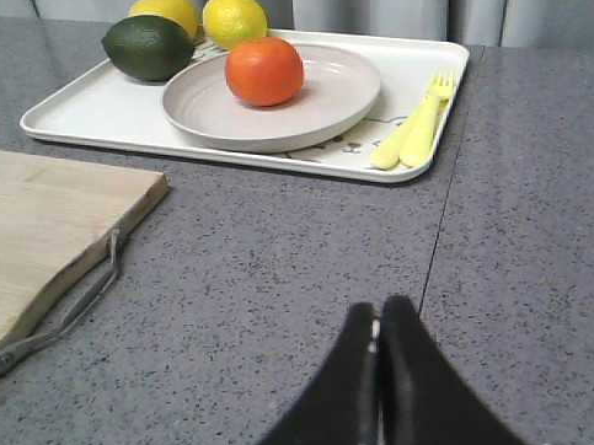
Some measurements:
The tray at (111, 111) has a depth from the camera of 58 cm.
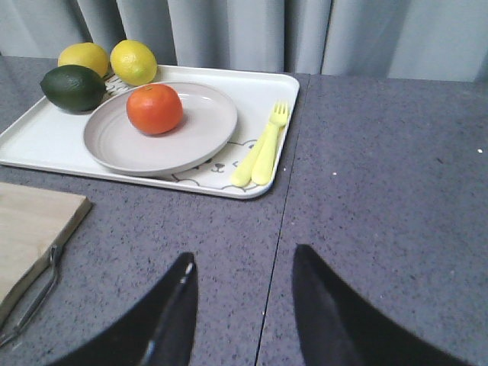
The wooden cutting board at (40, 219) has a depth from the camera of 39 cm.
